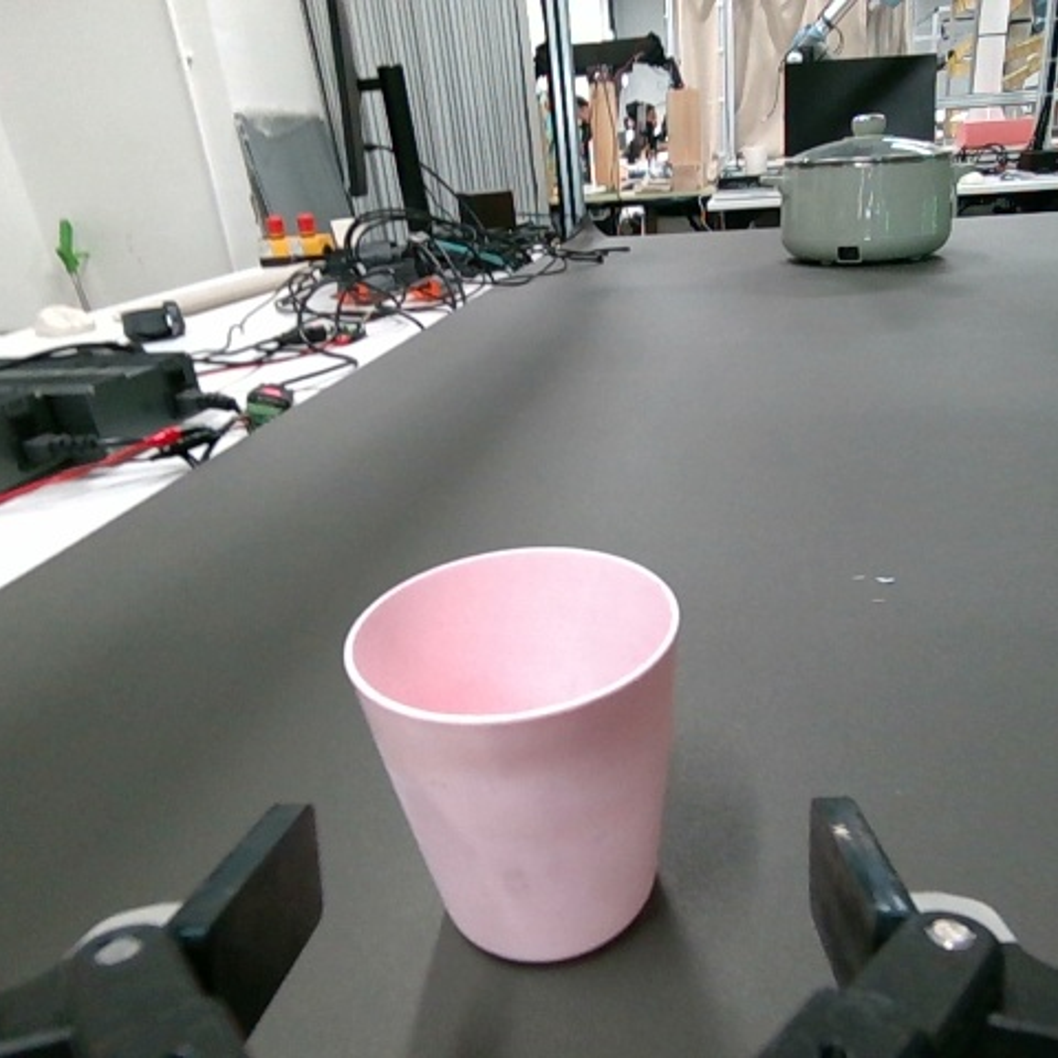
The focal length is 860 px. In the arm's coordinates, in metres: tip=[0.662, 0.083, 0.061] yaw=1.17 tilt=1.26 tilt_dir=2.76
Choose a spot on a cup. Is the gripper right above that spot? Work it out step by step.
Cup: at (516, 748)
Where the gripper would land: (601, 1055)
Offset right in the image ≈ -0.008 m
Offset up in the image ≈ 0.011 m
Image right, in the arm's axes = (cos(yaw), sin(yaw)) = (cos(1.17), sin(1.17)) = (0.390, 0.921)
Image up, in the arm's axes = (-sin(yaw), cos(yaw)) = (-0.921, 0.390)
Move = offset right · image right + offset up · image up = -0.008 · (0.390, 0.921) + 0.011 · (-0.921, 0.390) = (-0.013, -0.003) m
Target = tip + move = (0.662, 0.083) + (-0.013, -0.003) = (0.649, 0.080) m
Length of the move = √((-0.013)² + (-0.003)²) = 0.013 m
Lined up (within 0.02 m)? 0.013 < 0.02, so yes
